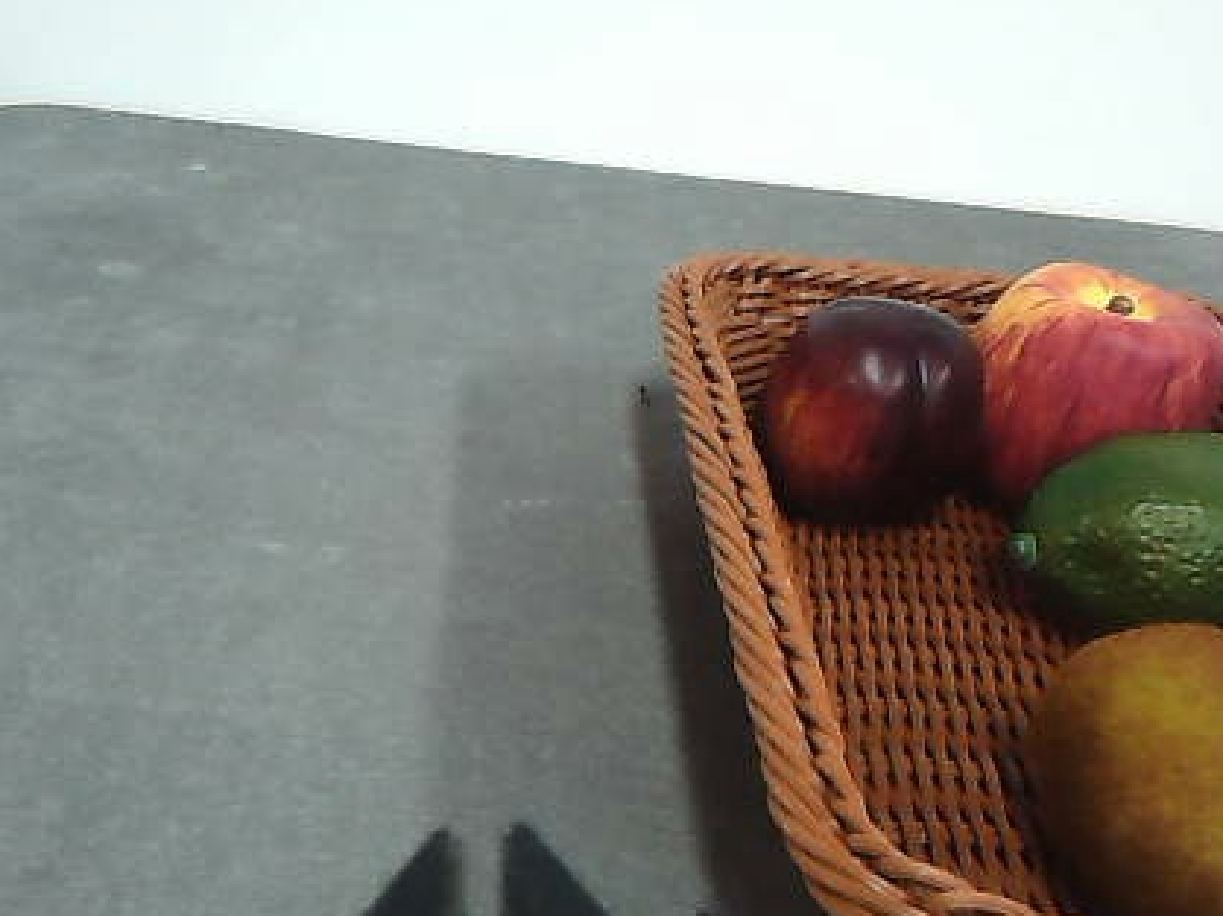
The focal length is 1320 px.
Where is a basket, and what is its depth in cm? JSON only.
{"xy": [844, 815], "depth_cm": 21.0}
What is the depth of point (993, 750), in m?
0.309
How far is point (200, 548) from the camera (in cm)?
36.3
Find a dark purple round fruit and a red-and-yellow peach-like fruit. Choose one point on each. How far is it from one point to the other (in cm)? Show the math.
Dark purple round fruit: pixel (870, 405), depth ≈ 36.0 cm
Red-and-yellow peach-like fruit: pixel (1104, 370), depth ≈ 35.9 cm
Difference across the image ≈ 6.3 cm
Depth difference = 36.0 - 35.9 = 0.1 cm
Total distance = √(difference across the image² + depth difference²) = √(6.3² + 0.1²) = 6.3 cm
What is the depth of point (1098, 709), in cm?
26.2
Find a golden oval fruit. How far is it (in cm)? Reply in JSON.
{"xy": [1209, 776], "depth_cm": 24.3}
